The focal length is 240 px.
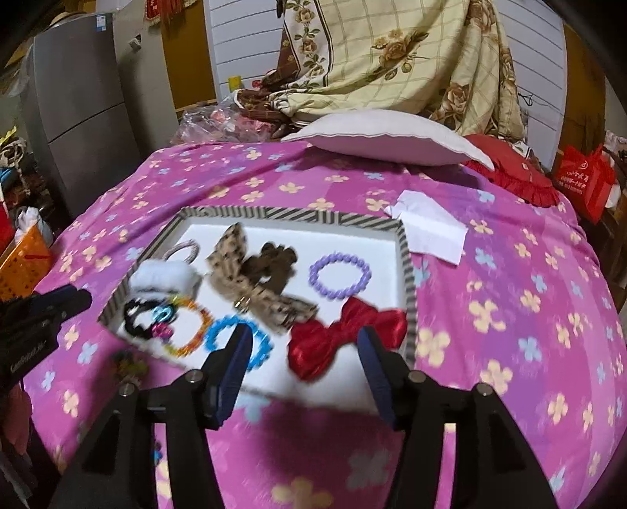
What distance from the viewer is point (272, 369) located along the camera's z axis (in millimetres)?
200

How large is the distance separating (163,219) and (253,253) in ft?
0.731

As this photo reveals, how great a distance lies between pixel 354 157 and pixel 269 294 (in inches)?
16.75

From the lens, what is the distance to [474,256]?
0.911 feet

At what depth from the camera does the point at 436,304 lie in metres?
0.225

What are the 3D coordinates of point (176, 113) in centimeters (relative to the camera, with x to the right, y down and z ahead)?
(-78.5, -95.6, 111.0)

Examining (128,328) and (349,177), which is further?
(349,177)

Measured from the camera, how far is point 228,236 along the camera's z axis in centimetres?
24.9

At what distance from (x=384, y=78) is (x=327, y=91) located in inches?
8.64

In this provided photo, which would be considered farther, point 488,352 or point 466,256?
point 466,256

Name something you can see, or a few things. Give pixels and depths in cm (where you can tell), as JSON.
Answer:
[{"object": "red cushion", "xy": [514, 172]}, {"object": "red bow", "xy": [345, 333], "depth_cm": 19.6}, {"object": "pillow", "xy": [387, 137], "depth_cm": 37.4}, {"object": "striped-rim white tray", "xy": [274, 214], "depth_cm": 31.9}, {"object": "purple bracelet", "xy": [339, 275]}]

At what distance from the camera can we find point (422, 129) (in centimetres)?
36.2

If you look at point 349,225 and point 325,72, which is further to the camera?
point 325,72

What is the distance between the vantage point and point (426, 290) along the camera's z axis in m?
0.242

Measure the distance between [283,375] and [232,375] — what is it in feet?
0.404

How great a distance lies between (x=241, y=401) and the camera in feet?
0.595

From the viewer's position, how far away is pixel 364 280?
0.842 feet

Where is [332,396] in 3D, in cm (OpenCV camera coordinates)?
(2.5, 10.8, 17.9)
